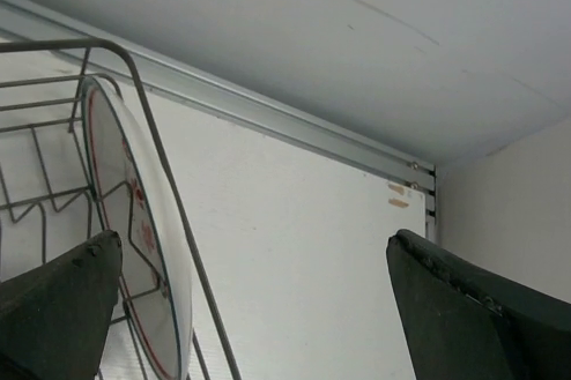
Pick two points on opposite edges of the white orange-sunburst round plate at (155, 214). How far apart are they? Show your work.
Real size ≈ 16.4 cm
Opposite edges: (101, 79), (186, 379)
Size in pixels = √((186 - 101)² + (379 - 79)²) = 312 px
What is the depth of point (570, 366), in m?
0.062
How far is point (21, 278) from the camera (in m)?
0.100
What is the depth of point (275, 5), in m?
0.422
